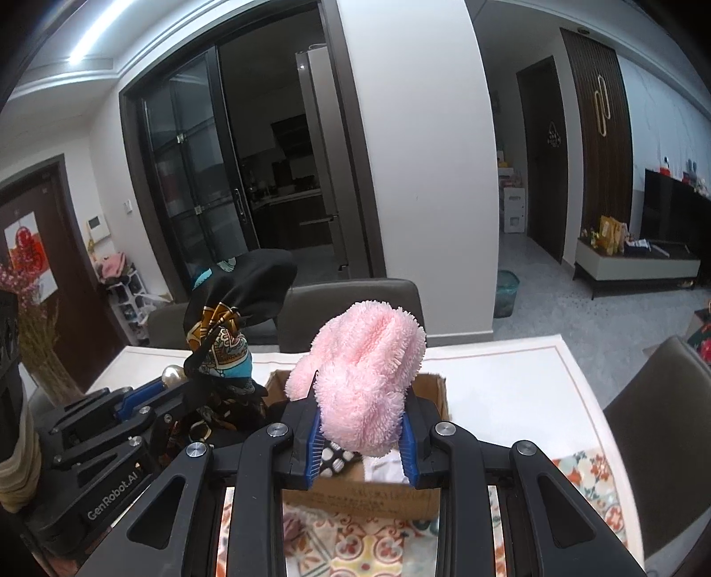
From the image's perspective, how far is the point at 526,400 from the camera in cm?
40.2

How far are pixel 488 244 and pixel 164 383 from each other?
138.4 cm

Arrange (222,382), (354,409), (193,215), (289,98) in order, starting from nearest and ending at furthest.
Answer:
1. (354,409)
2. (222,382)
3. (193,215)
4. (289,98)

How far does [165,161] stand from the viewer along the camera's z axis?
4.133 feet

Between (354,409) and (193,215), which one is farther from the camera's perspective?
(193,215)

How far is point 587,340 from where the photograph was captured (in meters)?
1.319

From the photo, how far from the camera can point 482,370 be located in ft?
1.599

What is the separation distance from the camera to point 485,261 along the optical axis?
4.217 feet

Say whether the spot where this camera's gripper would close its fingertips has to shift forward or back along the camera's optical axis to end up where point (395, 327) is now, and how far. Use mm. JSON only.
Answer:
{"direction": "back", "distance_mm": 36}

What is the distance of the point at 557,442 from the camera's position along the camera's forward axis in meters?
0.313

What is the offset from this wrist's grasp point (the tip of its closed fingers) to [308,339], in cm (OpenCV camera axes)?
(-13.2, 4.9, 55.9)

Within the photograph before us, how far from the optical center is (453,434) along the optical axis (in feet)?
0.241

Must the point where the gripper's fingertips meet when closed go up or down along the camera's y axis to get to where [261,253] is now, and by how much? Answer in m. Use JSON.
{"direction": "up", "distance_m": 0.074}

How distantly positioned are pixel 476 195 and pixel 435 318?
2.338 feet

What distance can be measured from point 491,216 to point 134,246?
2.340m

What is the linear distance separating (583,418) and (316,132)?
5.285ft

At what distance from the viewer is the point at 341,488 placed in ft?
0.748

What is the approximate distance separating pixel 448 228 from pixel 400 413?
128.1 centimetres

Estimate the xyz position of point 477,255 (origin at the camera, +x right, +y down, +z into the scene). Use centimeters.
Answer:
(59.3, -25.1, 127.6)

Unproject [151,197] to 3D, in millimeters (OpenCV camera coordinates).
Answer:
(-1441, -748, 1379)

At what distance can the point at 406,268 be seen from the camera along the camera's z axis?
1377mm

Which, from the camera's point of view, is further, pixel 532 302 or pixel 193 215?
pixel 532 302

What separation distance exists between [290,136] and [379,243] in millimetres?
2598

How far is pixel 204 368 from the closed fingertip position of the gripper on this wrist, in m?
0.090

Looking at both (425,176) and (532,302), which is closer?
(425,176)

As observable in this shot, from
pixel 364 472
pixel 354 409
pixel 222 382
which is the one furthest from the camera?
pixel 364 472

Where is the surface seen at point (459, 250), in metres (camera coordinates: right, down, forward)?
(0.494, -0.274, 1.278)
